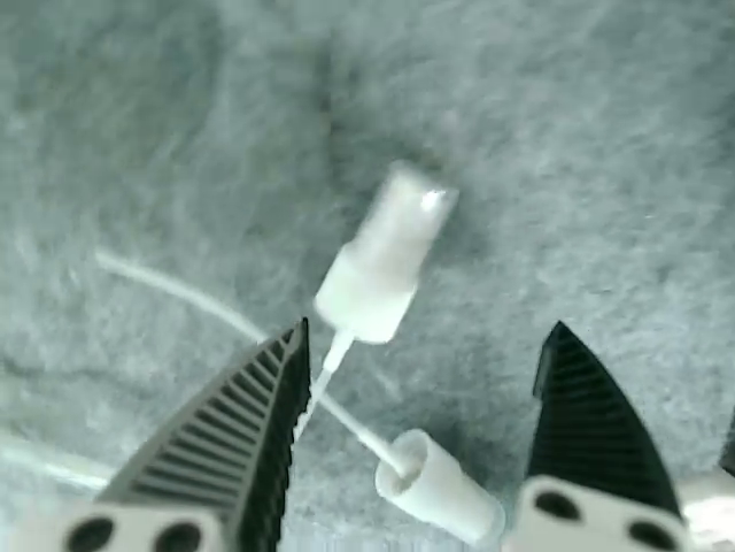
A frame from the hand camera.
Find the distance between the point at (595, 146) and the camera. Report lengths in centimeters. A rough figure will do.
It's about 14 cm away.
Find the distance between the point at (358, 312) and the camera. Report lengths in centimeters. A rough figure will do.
It's about 14 cm away.
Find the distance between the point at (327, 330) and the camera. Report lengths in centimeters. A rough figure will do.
It's about 17 cm away.
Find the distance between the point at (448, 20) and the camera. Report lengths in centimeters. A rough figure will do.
It's about 13 cm away.
